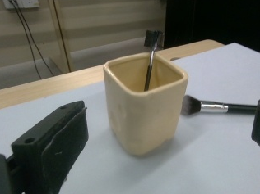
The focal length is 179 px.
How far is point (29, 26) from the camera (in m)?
1.128
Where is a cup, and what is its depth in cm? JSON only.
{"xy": [144, 104], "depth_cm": 17.9}
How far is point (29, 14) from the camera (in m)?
1.100
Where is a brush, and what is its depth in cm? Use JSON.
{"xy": [220, 107], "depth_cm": 31.4}
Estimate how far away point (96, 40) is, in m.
1.486
